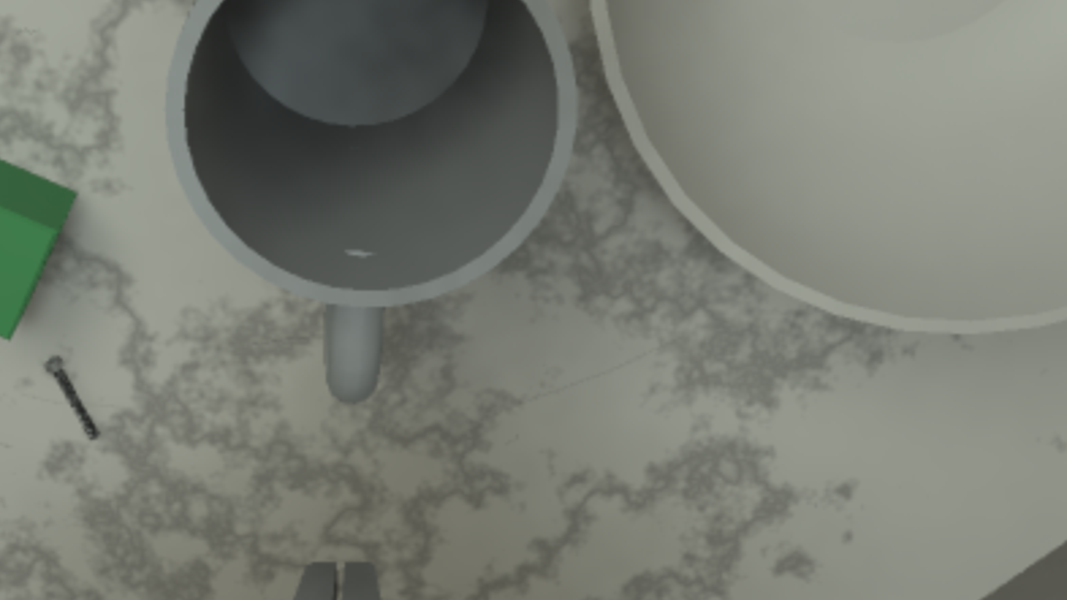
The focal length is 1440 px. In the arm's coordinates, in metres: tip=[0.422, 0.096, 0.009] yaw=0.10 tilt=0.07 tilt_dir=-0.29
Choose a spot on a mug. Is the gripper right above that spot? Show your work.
Mug: at (367, 93)
Going straight down, the gripper lands at: (333, 296)
Gap right in the image ≈ 0.010 m
Gap up in the image ≈ 0.016 m
Image right, in the arm's axes = (cos(yaw), sin(yaw)) = (cos(0.10), sin(0.10)) = (0.995, 0.100)
Image up, in the arm's axes = (-sin(yaw), cos(yaw)) = (-0.100, 0.995)
Move = gap right × image right + gap up × image up = 0.010 × (0.995, 0.100) + 0.016 × (-0.100, 0.995) = (0.008, 0.017) m
Goal = tip + move = (0.422, 0.096) + (0.008, 0.017) = (0.430, 0.113) m
Length of the move = √(0.008² + 0.017²) = 0.019 m
Lined up (within 0.02 m)? 0.019 < 0.02, so yes
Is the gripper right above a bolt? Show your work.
Bolt: at (71, 395)
Going straight down, the gripper lands at: (333, 296)
Gap right in the image ≈ -0.066 m
Gap up in the image ≈ -0.059 m
Image right, in the arm's axes = (cos(yaw), sin(yaw)) = (cos(0.10), sin(0.10)) = (0.995, 0.100)
Image up, in the arm's axes = (-sin(yaw), cos(yaw)) = (-0.100, 0.995)
Move = gap right × image right + gap up × image up = -0.066 × (0.995, 0.100) + (-0.059) × (-0.100, 0.995) = (-0.060, -0.065) m
Goal = tip + move = (0.422, 0.096) + (-0.060, -0.065) = (0.362, 0.031) m
Length of the move = √((-0.060)² + (-0.065)²) = 0.088 m
Lined up (within 0.02 m)? 0.088 ≥ 0.02, so no
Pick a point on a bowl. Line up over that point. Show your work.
Bowl: at (940, 25)
Going straight down, the gripper lands at: (333, 296)
Gap right in the image ≈ 0.143 m
Gap up in the image ≈ 0.028 m
Image right, in the arm's axes = (cos(yaw), sin(yaw)) = (cos(0.10), sin(0.10)) = (0.995, 0.100)
Image up, in the arm's axes = (-sin(yaw), cos(yaw)) = (-0.100, 0.995)
Move = gap right × image right + gap up × image up = 0.143 × (0.995, 0.100) + 0.028 × (-0.100, 0.995) = (0.139, 0.042) m
Goal = tip + move = (0.422, 0.096) + (0.139, 0.042) = (0.561, 0.138) m
Length of the move = √(0.139² + 0.042²) = 0.145 m
Lined up before moving (within 0.02 m)? 0.145 ≥ 0.02, so no
